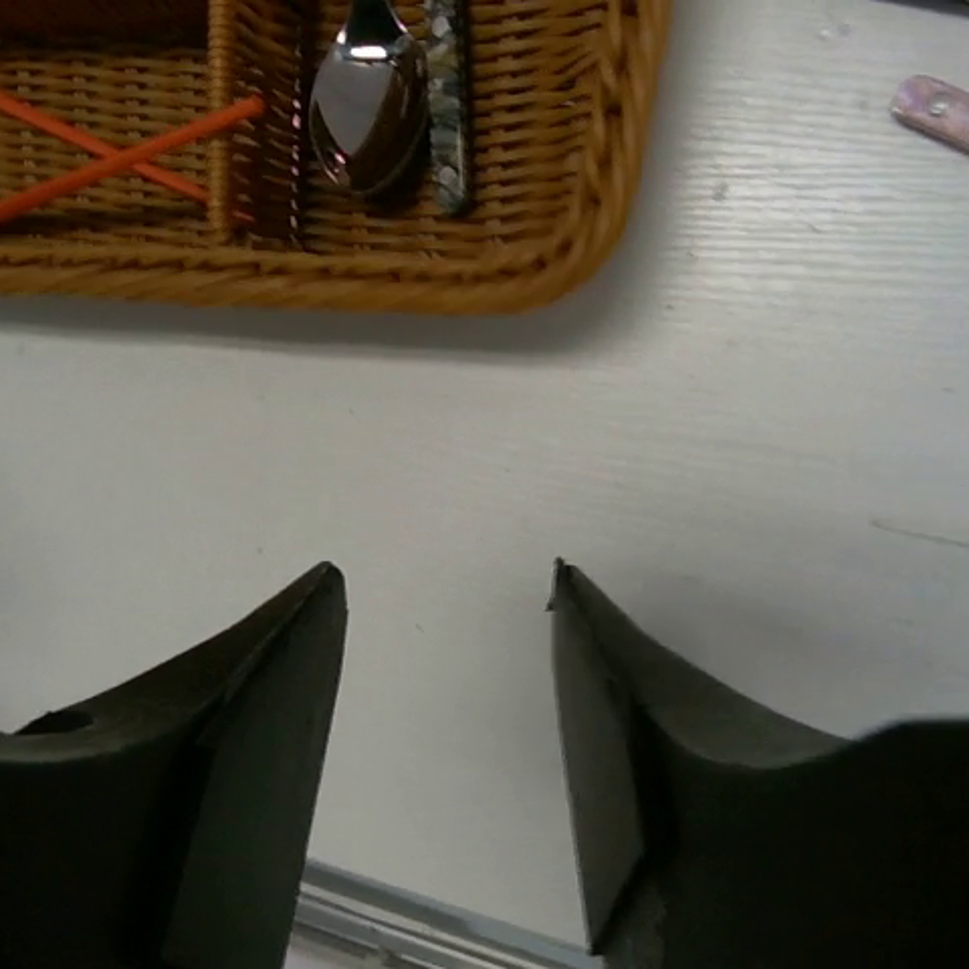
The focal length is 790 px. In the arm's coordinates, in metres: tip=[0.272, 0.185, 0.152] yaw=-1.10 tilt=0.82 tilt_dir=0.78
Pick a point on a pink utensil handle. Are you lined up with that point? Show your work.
Pink utensil handle: pixel (953, 116)
Going straight down, the gripper lands at: (586, 500)
Offset right in the image ≈ 0.107 m
Offset up in the image ≈ 0.117 m
Image right, in the arm's axes = (cos(yaw), sin(yaw)) = (cos(-1.10), sin(-1.10)) = (0.454, -0.891)
Image up, in the arm's axes = (-sin(yaw), cos(yaw)) = (0.891, 0.454)
Move = offset right × image right + offset up × image up = 0.107 × (0.454, -0.891) + 0.117 × (0.891, 0.454) = (0.153, -0.042) m
New position = tip + move = (0.272, 0.185) + (0.153, -0.042) = (0.425, 0.143) m
Distance to move = √(0.153² + (-0.042)²) = 0.159 m
Lined up (within 0.02 m)? 0.159 ≥ 0.02, so no
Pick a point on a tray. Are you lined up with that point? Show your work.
Tray: pixel (564, 69)
Going straight down, the gripper lands at: (586, 500)
Offset right in the image ≈ -0.007 m
Offset up in the image ≈ 0.141 m
Image right, in the arm's axes = (cos(yaw), sin(yaw)) = (cos(-1.10), sin(-1.10)) = (0.454, -0.891)
Image up, in the arm's axes = (-sin(yaw), cos(yaw)) = (0.891, 0.454)
Move = offset right × image right + offset up × image up = -0.007 × (0.454, -0.891) + 0.141 × (0.891, 0.454) = (0.122, 0.070) m
New position = tip + move = (0.272, 0.185) + (0.122, 0.070) = (0.394, 0.255) m
Distance to move = √(0.122² + 0.070²) = 0.141 m
Lined up (within 0.02 m)? 0.141 ≥ 0.02, so no
